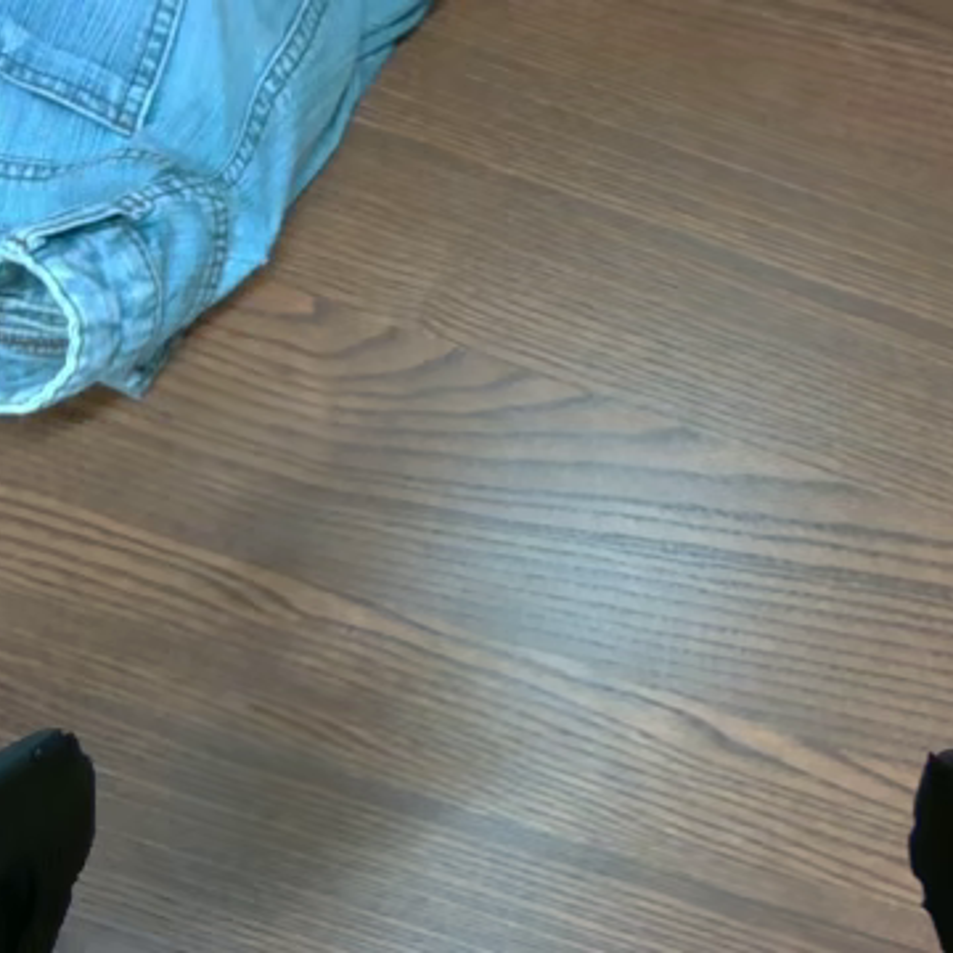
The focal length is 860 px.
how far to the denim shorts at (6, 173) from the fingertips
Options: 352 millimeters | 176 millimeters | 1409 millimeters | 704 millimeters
352 millimeters
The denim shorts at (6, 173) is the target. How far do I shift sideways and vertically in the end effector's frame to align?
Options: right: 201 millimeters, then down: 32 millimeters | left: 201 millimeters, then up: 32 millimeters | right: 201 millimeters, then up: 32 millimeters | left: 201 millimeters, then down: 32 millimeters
left: 201 millimeters, then up: 32 millimeters
